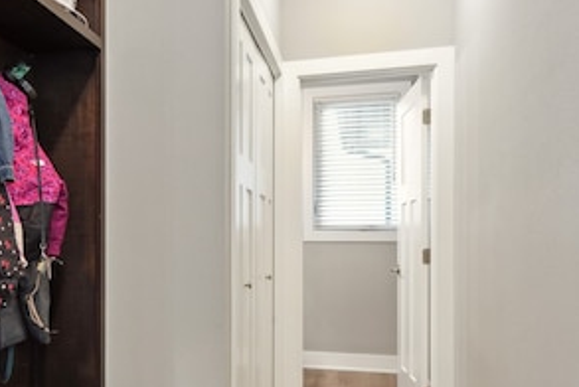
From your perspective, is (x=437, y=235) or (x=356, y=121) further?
(x=356, y=121)

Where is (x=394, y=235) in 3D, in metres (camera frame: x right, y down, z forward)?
(0.78, 0.35, 4.75)

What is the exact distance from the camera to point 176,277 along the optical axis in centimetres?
176

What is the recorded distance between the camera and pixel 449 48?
124 inches

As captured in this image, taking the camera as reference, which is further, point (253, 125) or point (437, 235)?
point (437, 235)

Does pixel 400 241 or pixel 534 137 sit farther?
pixel 400 241

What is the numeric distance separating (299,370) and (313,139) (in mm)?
2271

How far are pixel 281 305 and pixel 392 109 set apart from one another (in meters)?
2.33

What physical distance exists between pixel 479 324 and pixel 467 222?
1.59 ft

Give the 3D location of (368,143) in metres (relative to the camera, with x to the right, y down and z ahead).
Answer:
(0.59, -0.39, 4.86)

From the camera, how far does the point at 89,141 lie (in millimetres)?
1774

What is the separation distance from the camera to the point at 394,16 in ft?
10.7

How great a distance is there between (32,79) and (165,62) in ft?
1.47

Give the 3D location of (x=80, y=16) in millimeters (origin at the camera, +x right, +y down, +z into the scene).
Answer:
(-638, -535, 1676)

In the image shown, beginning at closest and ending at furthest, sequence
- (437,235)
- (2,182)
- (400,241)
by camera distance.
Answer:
(2,182)
(437,235)
(400,241)

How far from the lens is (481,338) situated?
8.13 feet

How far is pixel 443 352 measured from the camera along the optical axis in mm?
3082

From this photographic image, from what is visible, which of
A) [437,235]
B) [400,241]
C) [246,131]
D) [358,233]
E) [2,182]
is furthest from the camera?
[358,233]

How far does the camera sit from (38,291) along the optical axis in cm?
155

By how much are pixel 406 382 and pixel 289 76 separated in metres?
1.92

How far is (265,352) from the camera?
274cm

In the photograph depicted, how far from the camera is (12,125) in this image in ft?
4.89

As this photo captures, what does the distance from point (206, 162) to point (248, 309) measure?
80cm
